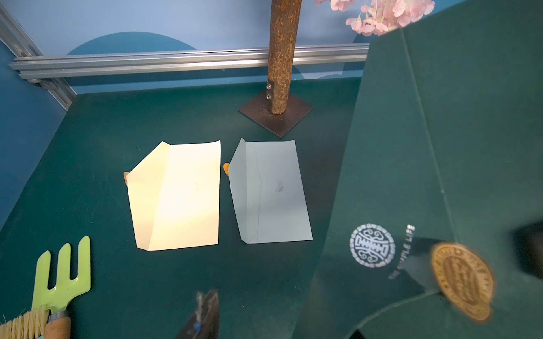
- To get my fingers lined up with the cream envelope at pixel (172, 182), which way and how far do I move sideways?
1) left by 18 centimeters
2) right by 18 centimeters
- 1)
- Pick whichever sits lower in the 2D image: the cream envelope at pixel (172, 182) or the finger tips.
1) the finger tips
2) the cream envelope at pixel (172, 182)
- 1)
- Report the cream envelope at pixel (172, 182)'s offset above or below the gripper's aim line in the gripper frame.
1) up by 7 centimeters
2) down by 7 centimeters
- 2)
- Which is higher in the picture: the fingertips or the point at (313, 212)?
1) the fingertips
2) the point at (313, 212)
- 2)
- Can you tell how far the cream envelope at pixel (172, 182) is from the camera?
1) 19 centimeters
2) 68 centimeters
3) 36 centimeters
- 3)
